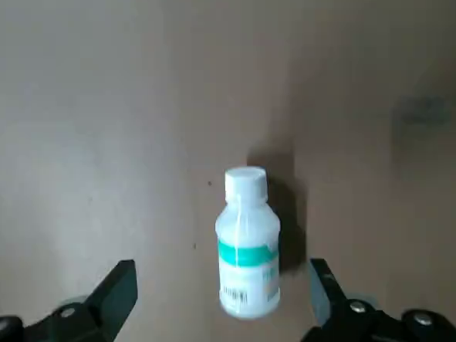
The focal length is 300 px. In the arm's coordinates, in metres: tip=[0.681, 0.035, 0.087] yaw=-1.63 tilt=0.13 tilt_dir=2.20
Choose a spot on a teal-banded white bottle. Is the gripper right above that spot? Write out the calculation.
Teal-banded white bottle: pixel (246, 225)
Going straight down, the gripper lands at: (235, 228)
Error right in the image ≈ 0.008 m
Error up in the image ≈ 0.001 m
Image right, in the arm's axes = (cos(yaw), sin(yaw)) = (cos(-1.63), sin(-1.63)) = (-0.059, -0.998)
Image up, in the arm's axes = (-sin(yaw), cos(yaw)) = (0.998, -0.059)
Move = error right · image right + error up · image up = 0.008 · (-0.059, -0.998) + 0.001 · (0.998, -0.059) = (0.001, -0.008) m
Goal = tip + move = (0.681, 0.035) + (0.001, -0.008) = (0.682, 0.027) m
Distance to move = √(0.001² + (-0.008)²) = 0.008 m
Lined up (within 0.02 m)? 0.008 < 0.02, so yes
